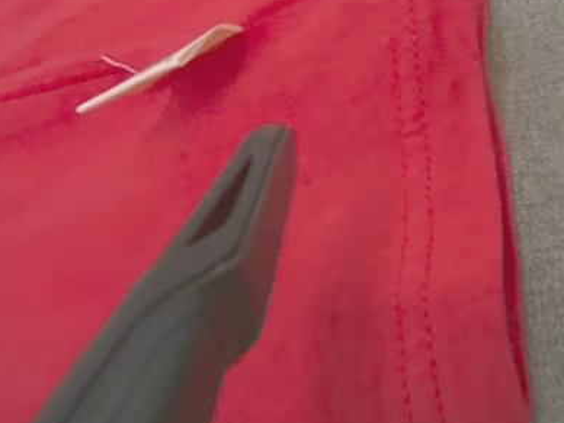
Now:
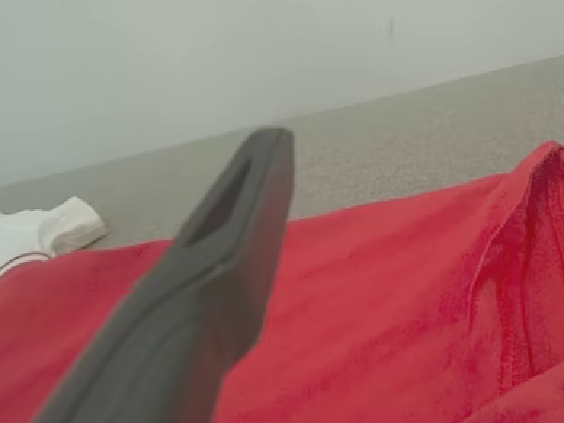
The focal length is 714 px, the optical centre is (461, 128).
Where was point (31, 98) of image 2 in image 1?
out of view
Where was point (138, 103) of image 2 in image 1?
out of view
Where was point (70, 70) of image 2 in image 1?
out of view
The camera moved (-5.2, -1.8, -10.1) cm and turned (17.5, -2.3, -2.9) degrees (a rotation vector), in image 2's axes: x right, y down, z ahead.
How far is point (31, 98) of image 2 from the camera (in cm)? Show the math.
In image 1: out of view, so can't triangulate
Depth by eye ≈ 70.8 cm
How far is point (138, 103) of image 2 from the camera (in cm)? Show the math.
In image 1: out of view, so can't triangulate
Depth by eye ≈ 70.6 cm
